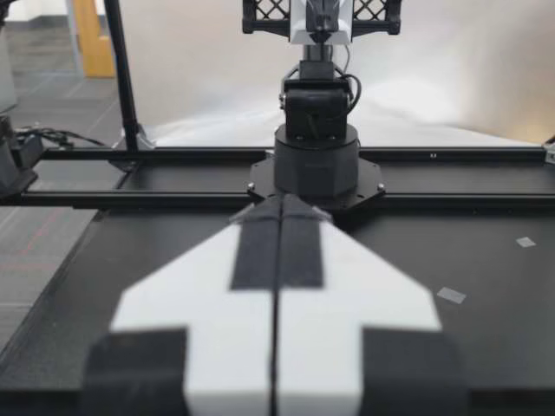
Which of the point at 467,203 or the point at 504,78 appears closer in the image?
the point at 467,203

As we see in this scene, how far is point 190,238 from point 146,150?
0.310 meters

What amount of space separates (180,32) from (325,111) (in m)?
0.391

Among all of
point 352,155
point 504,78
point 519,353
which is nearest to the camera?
point 519,353

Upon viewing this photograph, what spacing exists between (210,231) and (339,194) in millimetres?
189

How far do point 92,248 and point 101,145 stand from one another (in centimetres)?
37.2

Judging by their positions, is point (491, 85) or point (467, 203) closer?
point (467, 203)

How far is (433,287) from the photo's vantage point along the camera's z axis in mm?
637

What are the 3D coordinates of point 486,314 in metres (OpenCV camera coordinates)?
(0.227, 0.106, 0.592)

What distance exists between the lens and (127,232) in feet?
2.559

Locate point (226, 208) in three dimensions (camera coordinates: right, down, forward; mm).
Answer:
(-73, -11, 834)

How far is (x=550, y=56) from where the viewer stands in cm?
98.9

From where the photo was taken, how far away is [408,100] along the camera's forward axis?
1077mm

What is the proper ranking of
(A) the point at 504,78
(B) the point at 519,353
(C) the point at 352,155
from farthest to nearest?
(A) the point at 504,78 > (C) the point at 352,155 > (B) the point at 519,353

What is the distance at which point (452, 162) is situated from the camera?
0.929m

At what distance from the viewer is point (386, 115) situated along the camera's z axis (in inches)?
42.93

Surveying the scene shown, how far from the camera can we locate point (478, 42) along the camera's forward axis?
0.997 m

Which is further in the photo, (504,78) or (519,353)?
(504,78)

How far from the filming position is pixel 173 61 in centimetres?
100.1

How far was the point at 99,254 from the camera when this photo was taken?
73.1cm

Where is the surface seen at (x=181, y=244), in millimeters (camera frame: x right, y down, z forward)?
(-126, 39, 743)

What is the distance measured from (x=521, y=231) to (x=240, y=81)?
0.554 meters

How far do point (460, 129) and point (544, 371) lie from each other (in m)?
0.648
